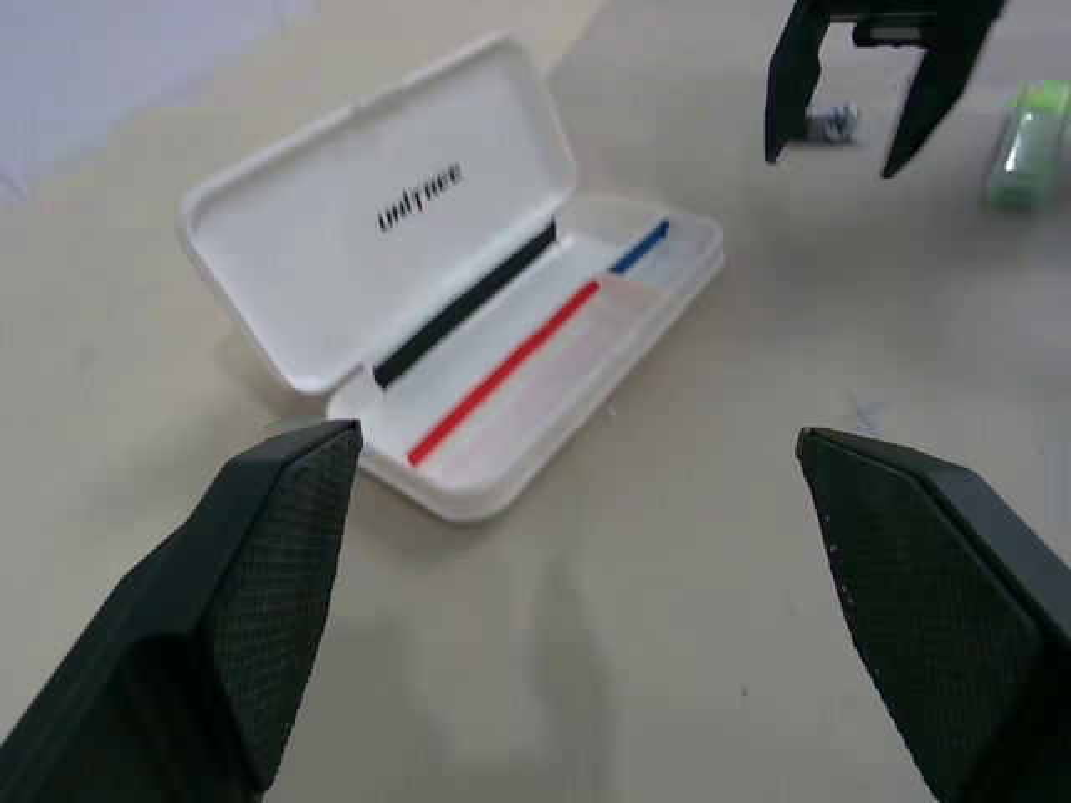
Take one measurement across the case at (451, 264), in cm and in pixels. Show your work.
Physical size ≈ 13.9 cm
Endpoints: (303, 129), (600, 400)
Size in the image = √((600 − 303)² + (400 − 129)²) = 402 px
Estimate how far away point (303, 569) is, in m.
0.078
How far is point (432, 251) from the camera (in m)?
0.276
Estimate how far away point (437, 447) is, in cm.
24.2
